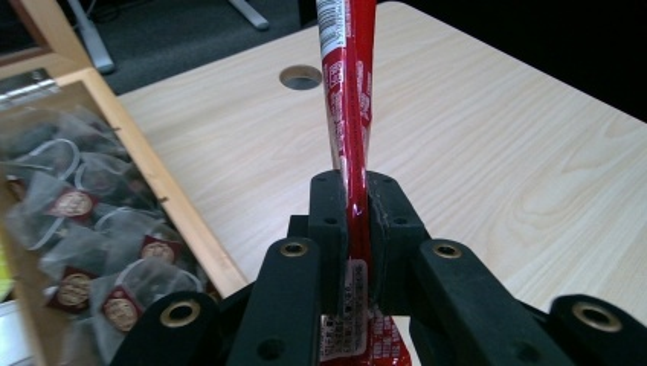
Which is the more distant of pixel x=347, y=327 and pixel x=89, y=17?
Pixel x=89, y=17
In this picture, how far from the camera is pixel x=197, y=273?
16.9 cm
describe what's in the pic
A black gripper is holding a shiny red packet over a light wood table, with an open wooden box of mesh bags with dark red tags on the left.
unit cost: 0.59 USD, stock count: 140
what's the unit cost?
0.59 USD
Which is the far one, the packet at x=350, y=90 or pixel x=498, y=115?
Pixel x=498, y=115
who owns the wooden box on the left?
can't tell from the photo
